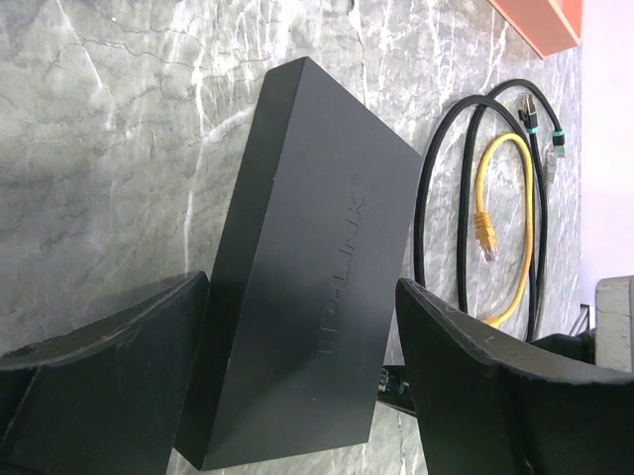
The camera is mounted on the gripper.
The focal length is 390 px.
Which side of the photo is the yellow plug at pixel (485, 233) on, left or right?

Right

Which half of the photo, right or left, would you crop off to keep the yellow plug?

Left

